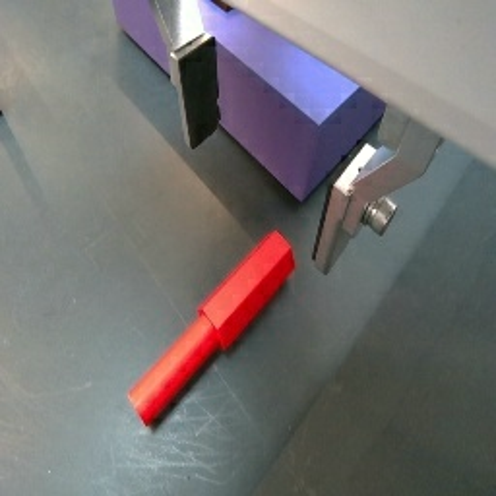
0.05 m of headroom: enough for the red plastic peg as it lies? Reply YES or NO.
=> YES
